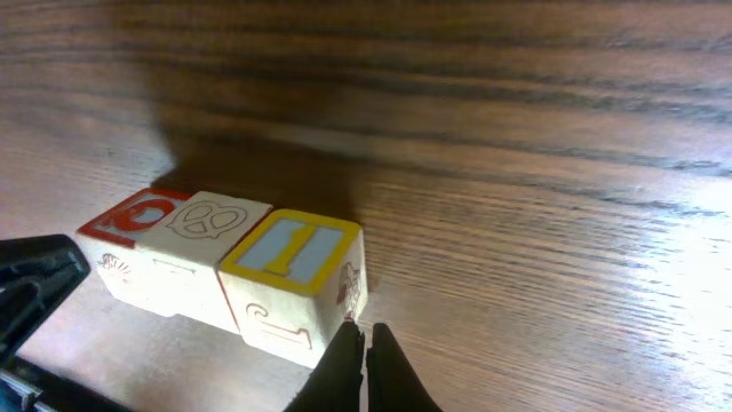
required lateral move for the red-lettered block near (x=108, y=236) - Left.
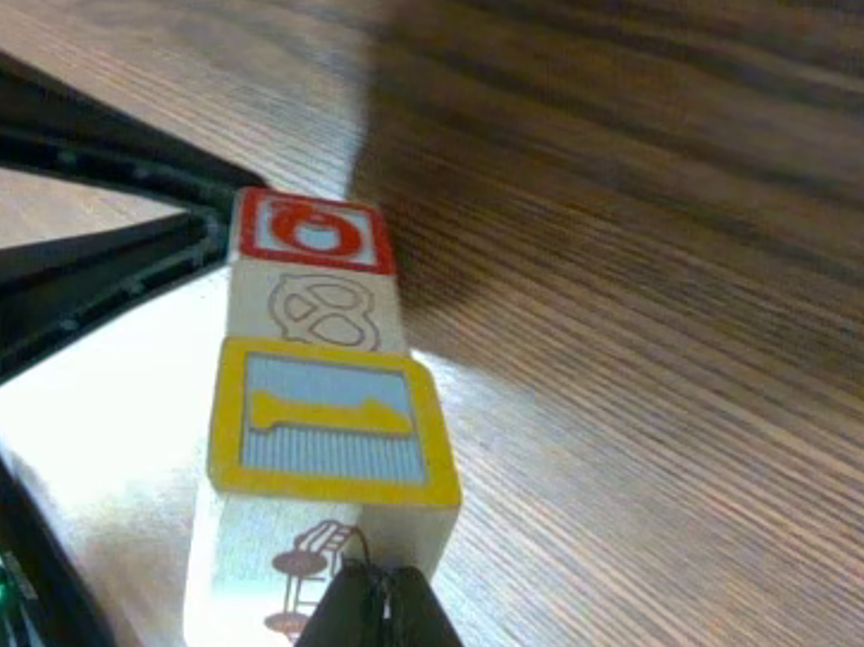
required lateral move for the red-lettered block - Left.
